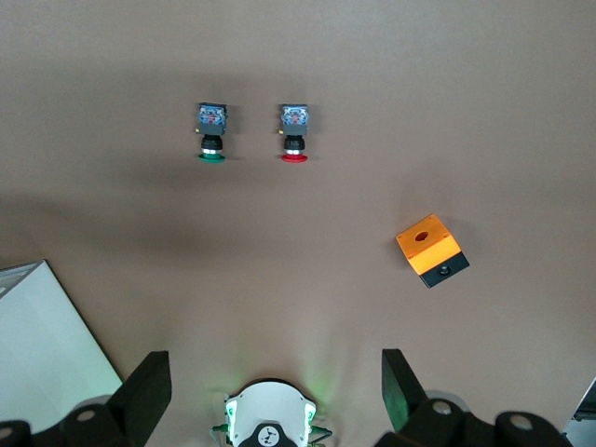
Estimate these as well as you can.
Operator: How far across, left or right, is the red-capped button at column 293, row 129 from the jaws (millimeters)?
Robot: 5mm right
Operator: How far across, left or right, is the orange box at column 431, row 248 from the jaws (millimeters)?
Robot: 204mm right
Operator: How far ahead, along the approach direction, is the orange box at column 431, row 248 from the gripper fingers (millimeters)?
Robot: 356mm
Operator: Moving forward 840mm along where it's aimed, does the hand stay short of the red-capped button at column 293, row 129? Write 1 for yes and 0 for no.
Robot: 0
Operator: Up or down in my own frame, to aim at the red-capped button at column 293, row 129?
Robot: up
